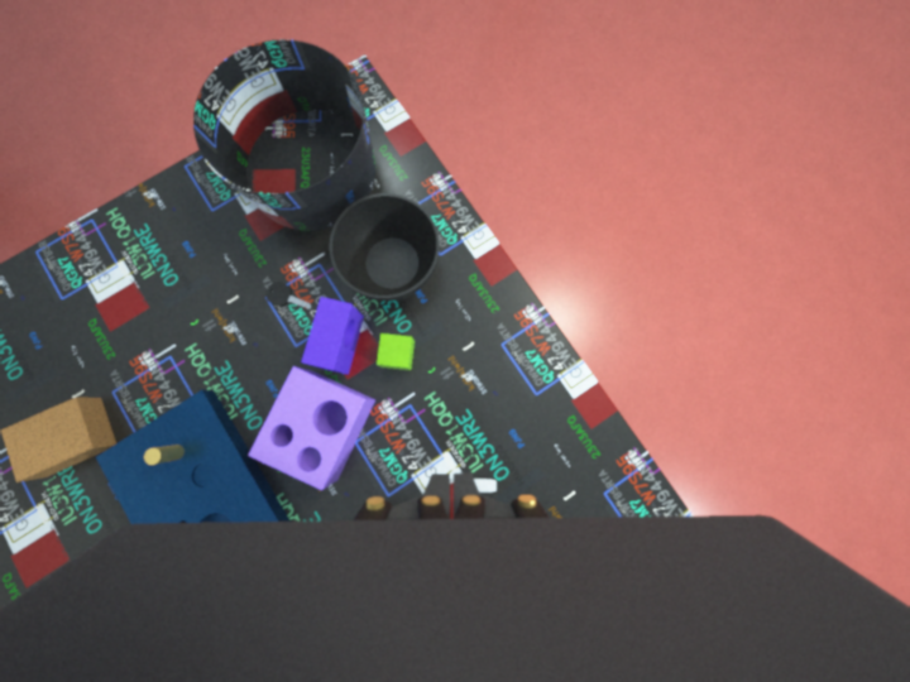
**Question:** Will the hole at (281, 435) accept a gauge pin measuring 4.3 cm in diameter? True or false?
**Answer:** False.

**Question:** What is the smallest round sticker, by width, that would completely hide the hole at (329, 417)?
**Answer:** 3.3 cm.

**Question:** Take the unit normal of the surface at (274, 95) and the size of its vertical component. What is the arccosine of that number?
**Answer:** 86 degrees.

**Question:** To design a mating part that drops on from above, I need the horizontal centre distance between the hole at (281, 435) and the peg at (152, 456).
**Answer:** 11.8 cm.

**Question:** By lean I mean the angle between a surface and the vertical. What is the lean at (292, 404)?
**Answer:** 90 degrees.

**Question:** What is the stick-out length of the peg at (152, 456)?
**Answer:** 3.5 cm.

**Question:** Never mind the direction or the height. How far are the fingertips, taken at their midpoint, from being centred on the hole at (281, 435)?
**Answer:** 16.0 cm.

